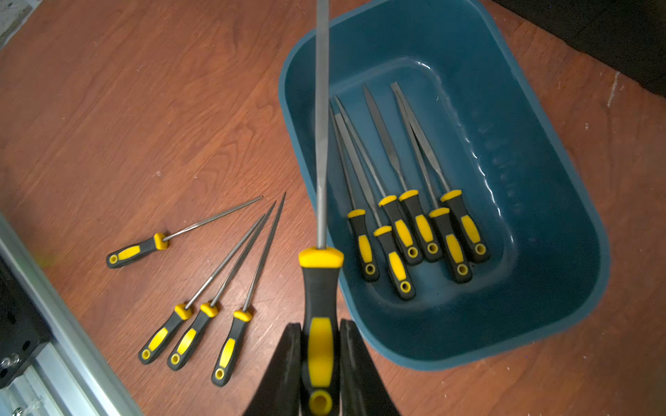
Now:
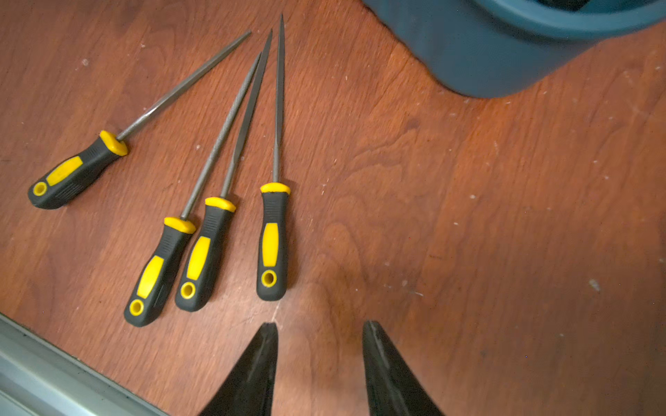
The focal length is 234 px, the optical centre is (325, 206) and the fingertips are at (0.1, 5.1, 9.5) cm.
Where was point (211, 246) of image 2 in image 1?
[196, 336]
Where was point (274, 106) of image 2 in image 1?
[260, 255]
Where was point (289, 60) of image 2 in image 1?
[280, 227]
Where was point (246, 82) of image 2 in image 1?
[249, 232]
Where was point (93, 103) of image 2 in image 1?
[156, 204]
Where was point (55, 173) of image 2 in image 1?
[123, 252]
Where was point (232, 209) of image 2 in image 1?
[214, 315]
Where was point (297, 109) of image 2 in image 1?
[273, 263]
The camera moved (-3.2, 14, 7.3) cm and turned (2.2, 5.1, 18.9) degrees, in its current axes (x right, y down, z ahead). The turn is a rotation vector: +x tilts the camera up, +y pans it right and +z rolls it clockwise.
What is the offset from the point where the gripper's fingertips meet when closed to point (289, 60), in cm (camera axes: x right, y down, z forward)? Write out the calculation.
Same point in image 1: (280, 227)
Lens distortion: small
Corrected for the turn = (280, 227) rotated by (-2.2, -5.1, -18.9) degrees = (269, 254)
Parallax in y = 254 - 60 = 194 px
Pixels from centre = 254 - 206 = 48 px
Depth = (focal length * move down - pixels from centre * move ahead) / parallax = (234 * 14 - 48 * 7.3) / 194 = (3276 - 350.4) / 194 = 2925.6 / 194 = 15.1 cm
Right of the camera: about -2.3 cm
Down from the camera: about -8.8 cm
From the fingertips = (right, down, depth) - fingertips = (-2.3, -8.8, 15.1) - (0.1, 5.1, 9.5) = (-2.4, -13.9, 5.6) cm
Between the fingers? no
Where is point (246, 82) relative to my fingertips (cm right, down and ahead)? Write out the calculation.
Same point in image 1: (249, 232)
Lens distortion: small
Corrected for the turn = (249, 232) rotated by (-2.2, -5.1, -18.9) degrees = (240, 270)
Parallax in y = 270 - 82 = 188 px
Pixels from centre = 270 - 206 = 64 px
Depth = (focal length * move down - pixels from centre * move ahead) / parallax = (234 * 14 - 64 * 7.3) / 188 = (3276 - 467.2) / 188 = 2808.8 / 188 = 14.9 cm
Right of the camera: about -5.0 cm
Down from the camera: about -7.3 cm
From the fingertips = (right, down, depth) - fingertips = (-5.0, -7.3, 14.9) - (0.1, 5.1, 9.5) = (-5.1, -12.4, 5.4) cm
Between the fingers? no
